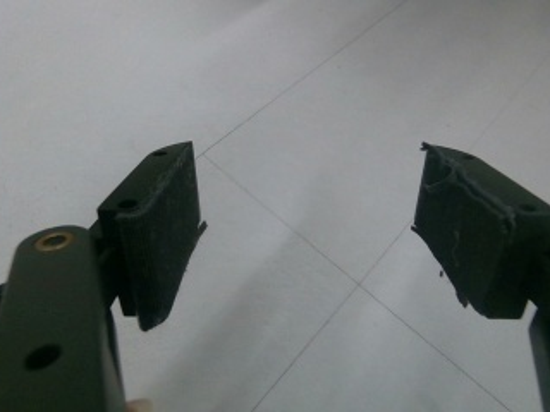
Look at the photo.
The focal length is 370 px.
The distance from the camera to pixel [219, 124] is 18.6 centimeters.
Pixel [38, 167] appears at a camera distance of 17.2 centimeters.
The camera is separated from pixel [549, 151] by 18.0 centimeters.
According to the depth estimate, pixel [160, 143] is 18.0 centimeters from the camera.
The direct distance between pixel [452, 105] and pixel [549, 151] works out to 5.1 centimeters.
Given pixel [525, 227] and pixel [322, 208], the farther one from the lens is pixel [322, 208].
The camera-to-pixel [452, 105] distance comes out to 19.4 centimeters.
